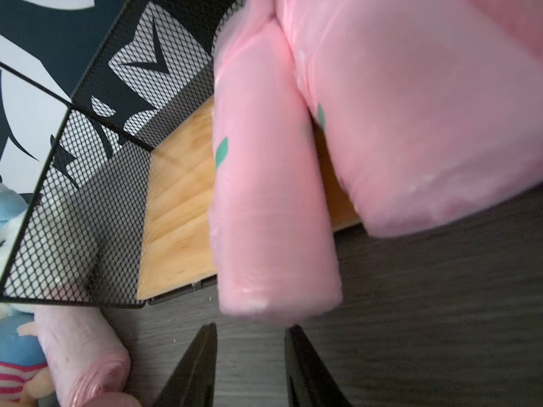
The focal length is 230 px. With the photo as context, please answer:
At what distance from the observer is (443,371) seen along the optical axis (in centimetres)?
8.3

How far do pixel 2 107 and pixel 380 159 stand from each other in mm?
527

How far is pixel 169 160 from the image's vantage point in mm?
217

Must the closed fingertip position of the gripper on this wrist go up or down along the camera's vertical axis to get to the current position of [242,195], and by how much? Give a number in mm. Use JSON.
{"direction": "up", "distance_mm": 54}

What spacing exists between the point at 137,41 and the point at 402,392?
15.08 inches

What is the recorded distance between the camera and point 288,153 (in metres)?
0.09

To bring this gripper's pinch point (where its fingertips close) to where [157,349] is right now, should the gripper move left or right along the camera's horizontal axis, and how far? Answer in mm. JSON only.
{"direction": "left", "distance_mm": 81}

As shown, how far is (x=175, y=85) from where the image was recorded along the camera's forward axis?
32.5 centimetres

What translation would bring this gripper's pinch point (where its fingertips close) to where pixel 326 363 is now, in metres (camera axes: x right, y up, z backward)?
(0.031, -0.015, -0.008)

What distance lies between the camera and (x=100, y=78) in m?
0.30

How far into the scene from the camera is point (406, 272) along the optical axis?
0.320 feet

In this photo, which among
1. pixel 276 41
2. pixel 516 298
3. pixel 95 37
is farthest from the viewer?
pixel 95 37

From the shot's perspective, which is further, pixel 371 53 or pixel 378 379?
pixel 378 379

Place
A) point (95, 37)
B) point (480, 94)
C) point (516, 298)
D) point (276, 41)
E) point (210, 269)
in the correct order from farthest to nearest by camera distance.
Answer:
point (95, 37)
point (210, 269)
point (276, 41)
point (516, 298)
point (480, 94)

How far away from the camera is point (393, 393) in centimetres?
8.9

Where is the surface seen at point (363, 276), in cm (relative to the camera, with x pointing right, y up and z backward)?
(4.1, -3.1, -10.6)

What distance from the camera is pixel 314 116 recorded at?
0.09 meters

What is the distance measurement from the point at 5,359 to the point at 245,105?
346 millimetres

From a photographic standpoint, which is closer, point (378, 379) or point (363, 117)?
point (363, 117)

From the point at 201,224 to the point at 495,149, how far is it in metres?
0.15

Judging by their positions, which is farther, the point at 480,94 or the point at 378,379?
the point at 378,379

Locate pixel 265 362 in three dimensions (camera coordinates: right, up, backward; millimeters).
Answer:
(-3, -77, -118)

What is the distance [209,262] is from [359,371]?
95mm

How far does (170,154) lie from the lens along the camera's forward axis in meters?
0.22

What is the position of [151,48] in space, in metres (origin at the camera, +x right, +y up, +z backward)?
(-0.155, 0.186, -0.284)

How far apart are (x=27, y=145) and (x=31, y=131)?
0.04 m

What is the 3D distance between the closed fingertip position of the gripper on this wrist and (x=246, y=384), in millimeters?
47
